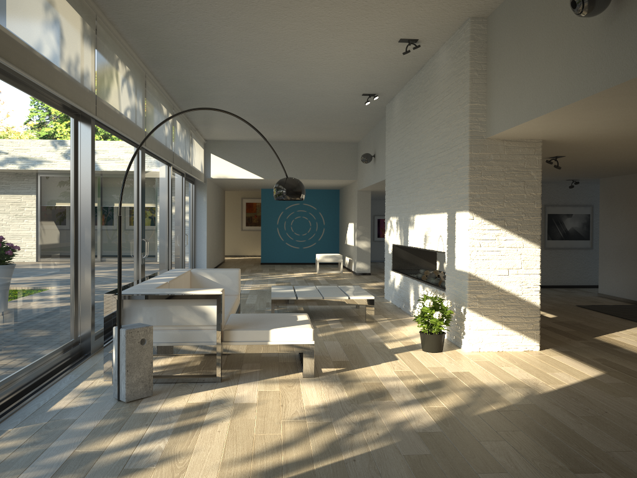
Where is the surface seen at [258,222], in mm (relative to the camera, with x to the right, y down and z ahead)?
(-2153, -337, 19786)

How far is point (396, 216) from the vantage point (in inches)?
312

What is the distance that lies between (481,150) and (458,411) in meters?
2.53

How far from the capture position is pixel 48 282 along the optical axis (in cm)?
422

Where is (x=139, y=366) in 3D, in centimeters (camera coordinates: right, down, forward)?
(-117, 88, 361)

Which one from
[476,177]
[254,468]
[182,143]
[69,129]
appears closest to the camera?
[254,468]

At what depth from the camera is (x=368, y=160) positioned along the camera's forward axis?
10473mm

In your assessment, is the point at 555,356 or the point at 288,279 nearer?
the point at 555,356

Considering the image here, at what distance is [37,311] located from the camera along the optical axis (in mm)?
4021

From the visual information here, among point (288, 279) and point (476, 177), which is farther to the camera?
point (288, 279)

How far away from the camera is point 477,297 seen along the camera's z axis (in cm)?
505

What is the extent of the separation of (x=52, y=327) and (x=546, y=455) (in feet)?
11.8

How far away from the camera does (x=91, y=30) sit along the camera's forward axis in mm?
4697

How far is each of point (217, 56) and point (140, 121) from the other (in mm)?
1182

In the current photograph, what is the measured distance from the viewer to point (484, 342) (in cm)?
506

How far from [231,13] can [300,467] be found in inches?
155

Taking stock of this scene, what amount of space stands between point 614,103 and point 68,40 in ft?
12.8

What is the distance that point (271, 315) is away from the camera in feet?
15.6

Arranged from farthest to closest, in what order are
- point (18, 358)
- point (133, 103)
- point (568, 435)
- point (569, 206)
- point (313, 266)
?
point (313, 266), point (569, 206), point (133, 103), point (18, 358), point (568, 435)

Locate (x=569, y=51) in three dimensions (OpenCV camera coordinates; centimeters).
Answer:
(165, -118, 362)

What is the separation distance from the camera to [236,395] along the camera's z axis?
3.72 m

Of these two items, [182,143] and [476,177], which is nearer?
[476,177]

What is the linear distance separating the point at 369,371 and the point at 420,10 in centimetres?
314
